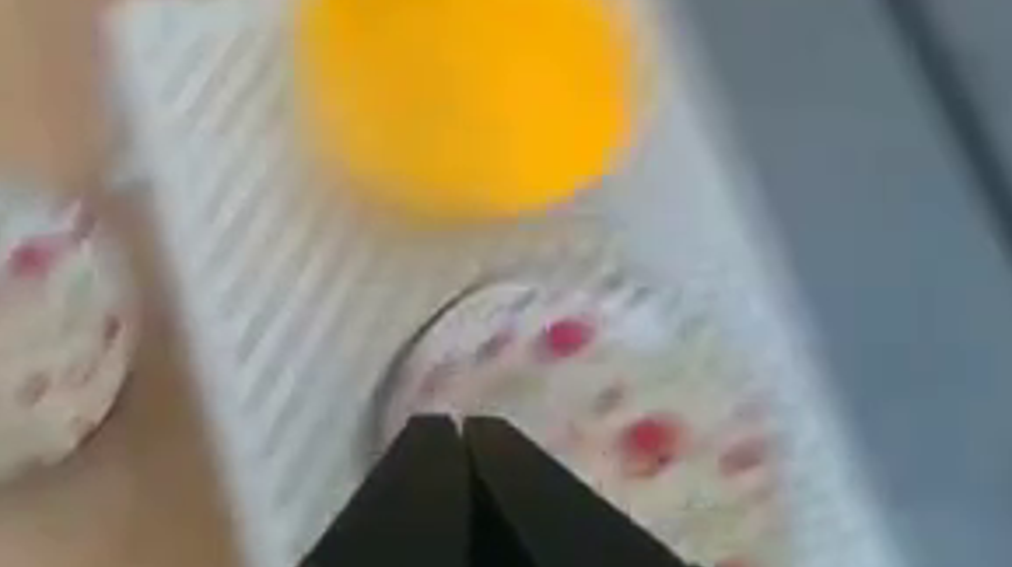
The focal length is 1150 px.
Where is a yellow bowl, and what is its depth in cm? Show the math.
Position in the image: (463, 33)
Edges: (295, 52), (632, 52)
Apparent span = 632 - 295 = 337 px
True span ≈ 12.5 cm
Distance from the camera = focal length * true span / apparent span = 1150 * 12.5 / 337 = 42.7 cm
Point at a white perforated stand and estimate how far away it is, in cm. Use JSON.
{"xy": [306, 278], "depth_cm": 40.1}
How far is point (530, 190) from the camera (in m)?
0.399
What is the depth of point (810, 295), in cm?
165.2
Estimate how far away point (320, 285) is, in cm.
40.1
